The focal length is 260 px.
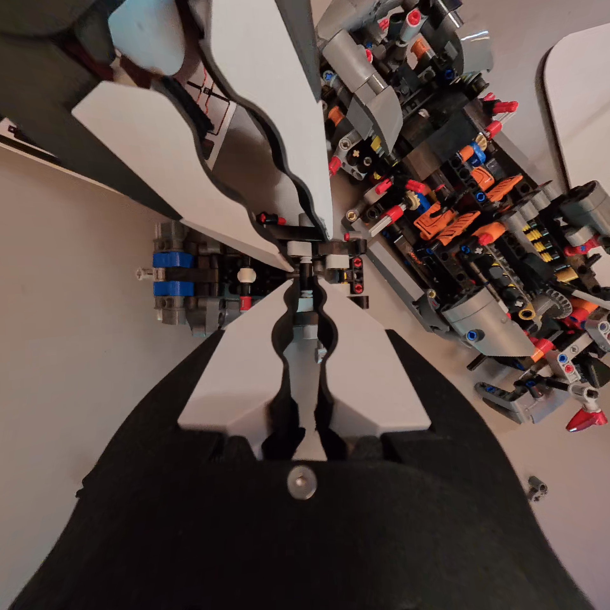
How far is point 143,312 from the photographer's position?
165 mm

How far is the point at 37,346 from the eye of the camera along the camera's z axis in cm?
16.0

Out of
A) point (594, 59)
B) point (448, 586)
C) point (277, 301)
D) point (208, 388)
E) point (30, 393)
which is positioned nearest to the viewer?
point (448, 586)

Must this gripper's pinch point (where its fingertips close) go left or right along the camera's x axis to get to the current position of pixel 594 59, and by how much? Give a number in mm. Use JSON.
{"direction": "right", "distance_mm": 205}

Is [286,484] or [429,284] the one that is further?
[429,284]

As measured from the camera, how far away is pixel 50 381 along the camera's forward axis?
16.1 centimetres

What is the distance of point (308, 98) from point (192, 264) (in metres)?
0.098

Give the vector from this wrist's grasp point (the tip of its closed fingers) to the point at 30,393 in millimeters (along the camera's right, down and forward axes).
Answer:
(-172, 70, 7)

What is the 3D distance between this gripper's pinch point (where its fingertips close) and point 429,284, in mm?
85

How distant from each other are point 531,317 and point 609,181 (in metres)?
0.136

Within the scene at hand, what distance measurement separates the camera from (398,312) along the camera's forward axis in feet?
0.594

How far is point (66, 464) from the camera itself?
0.163 m

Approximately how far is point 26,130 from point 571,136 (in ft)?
0.985

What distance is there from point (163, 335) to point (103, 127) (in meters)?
0.120

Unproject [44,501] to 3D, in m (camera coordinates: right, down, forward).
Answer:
(-0.166, 0.125, 0.162)

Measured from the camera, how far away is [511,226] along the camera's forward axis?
4.95 inches

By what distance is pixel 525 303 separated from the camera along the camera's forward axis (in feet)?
0.488

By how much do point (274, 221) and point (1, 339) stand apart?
18.3 centimetres

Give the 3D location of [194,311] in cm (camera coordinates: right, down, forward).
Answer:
(-6.3, 0.4, 14.7)

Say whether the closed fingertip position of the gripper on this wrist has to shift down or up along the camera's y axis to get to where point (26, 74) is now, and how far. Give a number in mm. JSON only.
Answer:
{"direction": "up", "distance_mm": 46}

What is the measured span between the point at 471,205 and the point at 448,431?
14.2 centimetres

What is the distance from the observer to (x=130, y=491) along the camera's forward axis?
0.051m

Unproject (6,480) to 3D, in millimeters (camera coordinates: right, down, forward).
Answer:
(-186, 110, 160)

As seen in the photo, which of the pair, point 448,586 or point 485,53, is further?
point 485,53

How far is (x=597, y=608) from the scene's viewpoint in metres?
0.202

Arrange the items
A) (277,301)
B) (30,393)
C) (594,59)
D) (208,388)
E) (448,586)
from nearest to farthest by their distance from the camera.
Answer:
(448,586) < (208,388) < (277,301) < (30,393) < (594,59)
